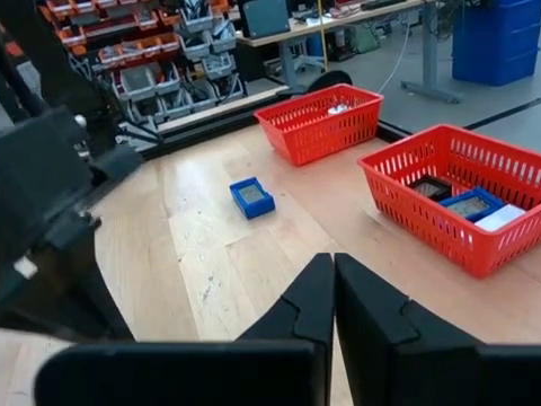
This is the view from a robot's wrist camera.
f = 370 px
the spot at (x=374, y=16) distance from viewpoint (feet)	6.8
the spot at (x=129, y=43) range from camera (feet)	6.9
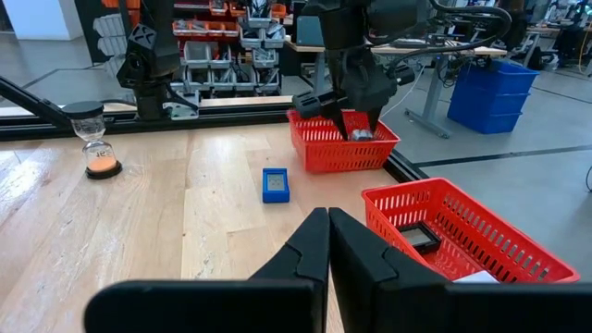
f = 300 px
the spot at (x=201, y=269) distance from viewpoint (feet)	1.0
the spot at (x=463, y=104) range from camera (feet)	9.2
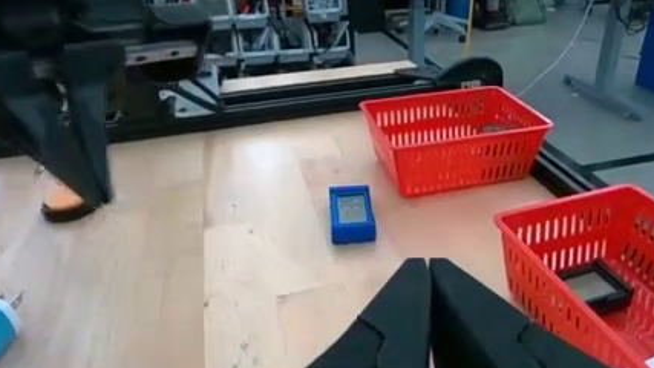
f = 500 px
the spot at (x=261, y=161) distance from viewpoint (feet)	1.7
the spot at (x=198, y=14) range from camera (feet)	1.0
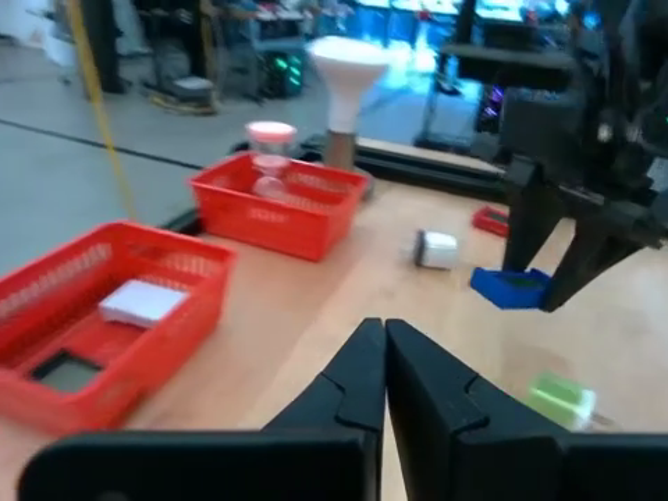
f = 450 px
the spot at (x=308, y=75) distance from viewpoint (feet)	15.0
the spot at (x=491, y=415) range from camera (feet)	0.2
